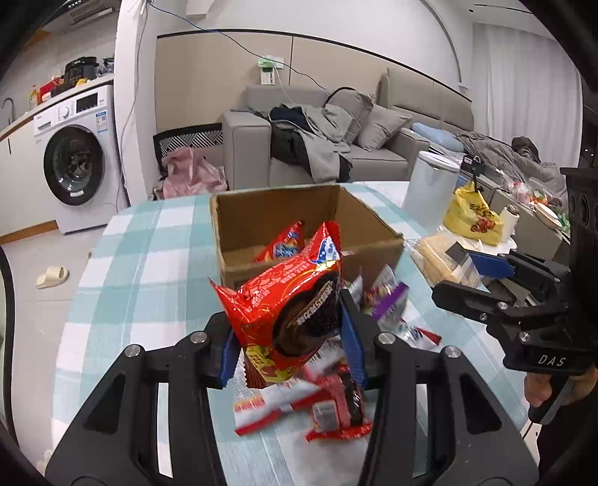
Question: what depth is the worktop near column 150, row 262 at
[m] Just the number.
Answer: 0.35

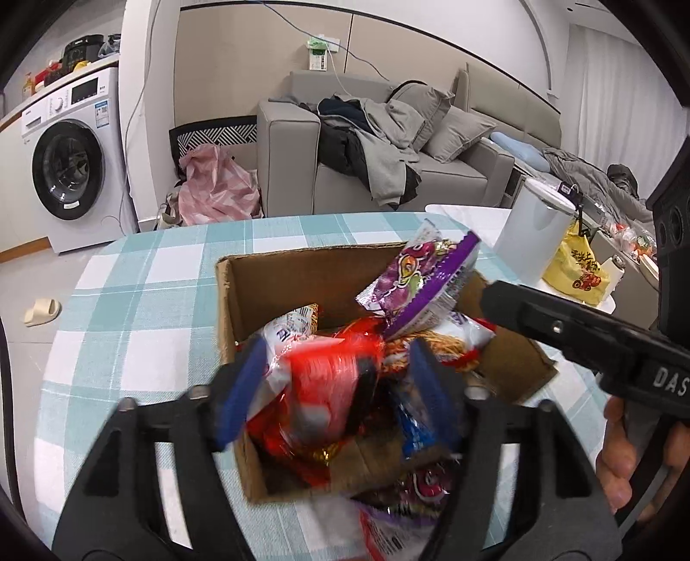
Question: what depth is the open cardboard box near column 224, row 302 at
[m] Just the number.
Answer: 0.15

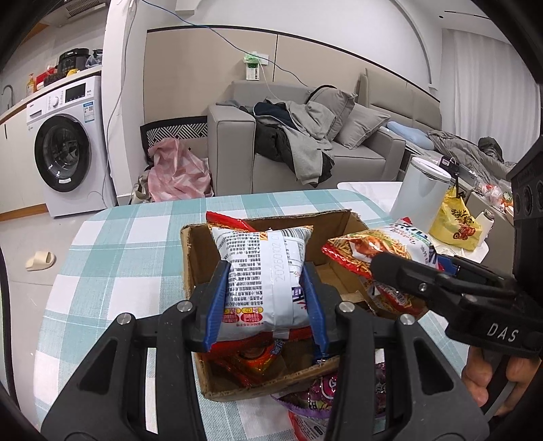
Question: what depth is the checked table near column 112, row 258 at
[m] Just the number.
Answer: 0.29

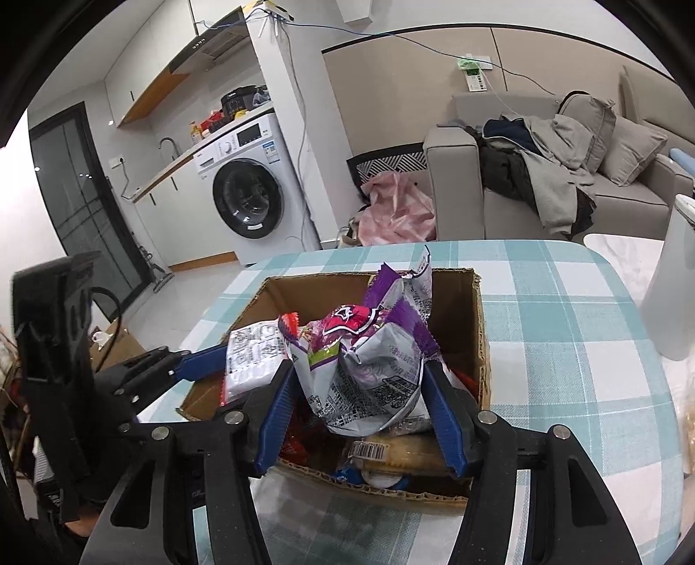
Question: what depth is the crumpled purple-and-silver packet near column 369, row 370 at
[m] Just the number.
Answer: 0.09

